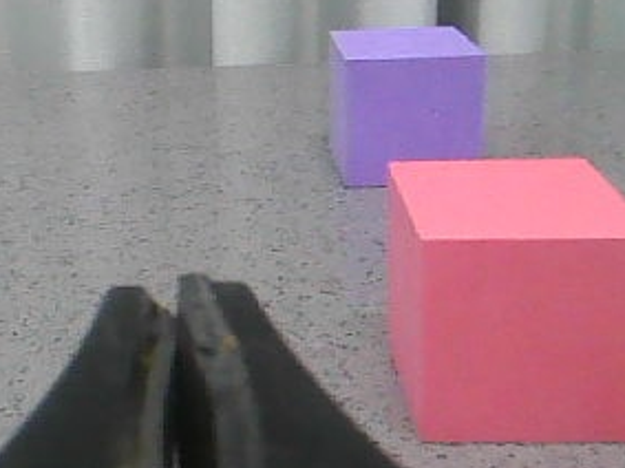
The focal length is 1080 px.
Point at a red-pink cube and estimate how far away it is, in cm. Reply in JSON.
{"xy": [520, 259], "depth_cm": 27.9}
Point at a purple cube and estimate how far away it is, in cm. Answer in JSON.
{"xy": [407, 87], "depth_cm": 47.3}
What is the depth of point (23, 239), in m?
0.446
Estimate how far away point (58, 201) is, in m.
0.487
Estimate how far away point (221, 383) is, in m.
0.095
